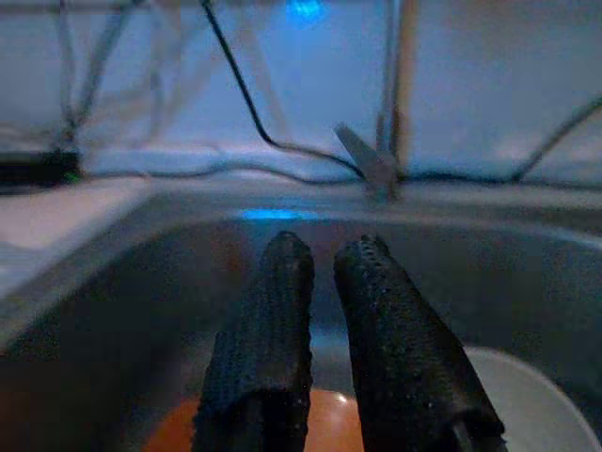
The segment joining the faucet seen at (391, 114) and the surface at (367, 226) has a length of 4.6in.
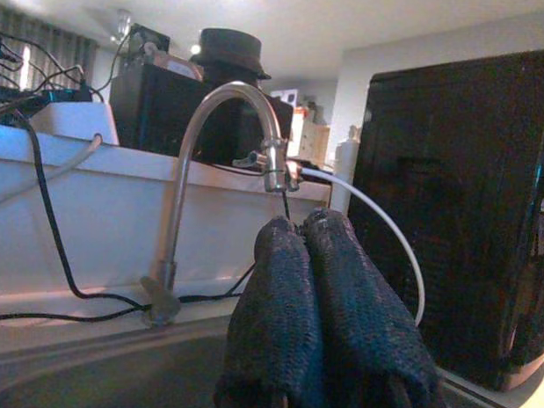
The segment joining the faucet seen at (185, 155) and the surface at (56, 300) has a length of 9.9in.
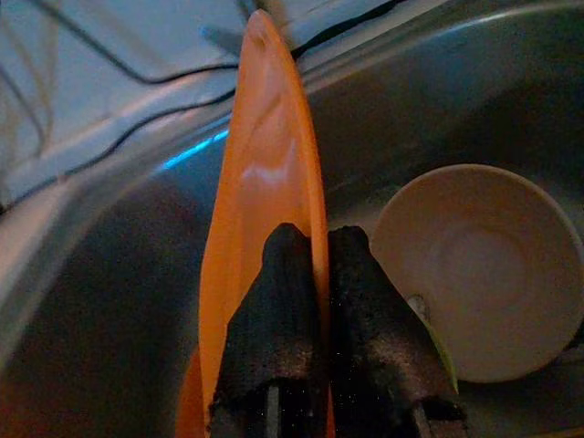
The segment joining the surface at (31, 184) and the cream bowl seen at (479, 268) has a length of 20.6in.
